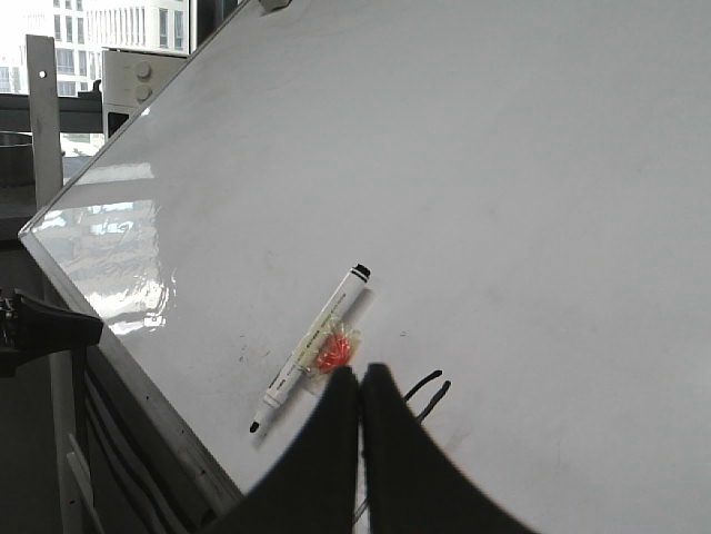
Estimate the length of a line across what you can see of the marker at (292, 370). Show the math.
True size ≈ 14.4 cm
Edge pixels: (251, 432), (364, 267)
Apparent size = √((364 − 251)² + (432 − 267)²) = 200 px
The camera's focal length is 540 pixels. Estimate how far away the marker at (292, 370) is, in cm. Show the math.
Depth = focal length × true size ÷ apparent size = 540 × 14.4 ÷ 200 = 38.9 cm
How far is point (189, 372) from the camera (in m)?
0.458
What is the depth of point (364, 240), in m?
0.445
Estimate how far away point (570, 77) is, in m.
0.429
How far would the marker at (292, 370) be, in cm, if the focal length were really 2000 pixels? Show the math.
Depth = focal length × true size ÷ apparent size = 2000 × 14.4 ÷ 200 = 144.0 cm
